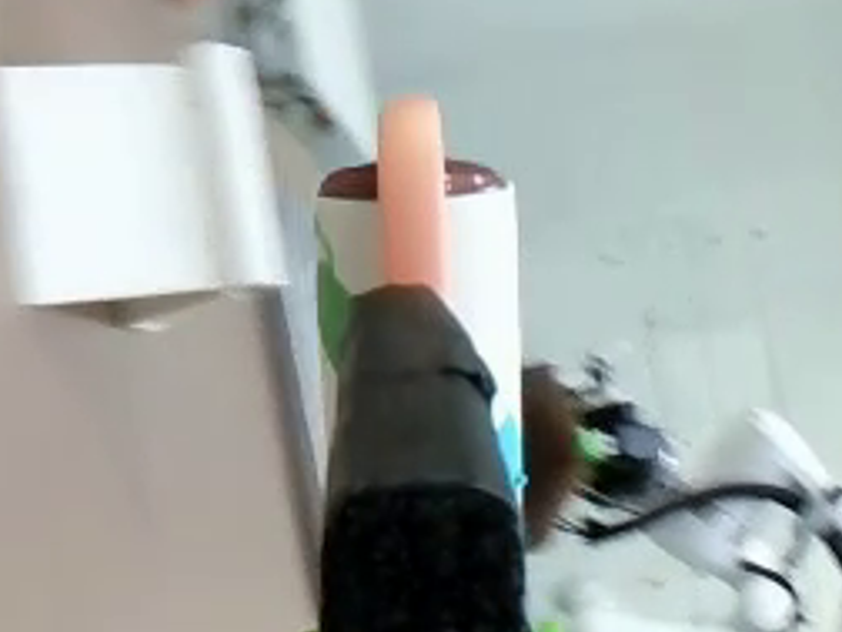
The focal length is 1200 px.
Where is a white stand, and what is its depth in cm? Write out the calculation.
Pixel: (138, 178)
Opposite edges: (5, 206), (267, 171)
Size in pixels = sqrt((267 - 5)**2 + (206 - 171)**2) = 264 px
Real size ~ 11.3 cm
Depth = focal length * real size / size in pixels = 1200 * 11.3 / 264 = 51.4 cm
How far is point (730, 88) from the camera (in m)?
4.159
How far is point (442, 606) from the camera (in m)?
0.103
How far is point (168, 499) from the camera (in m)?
0.617
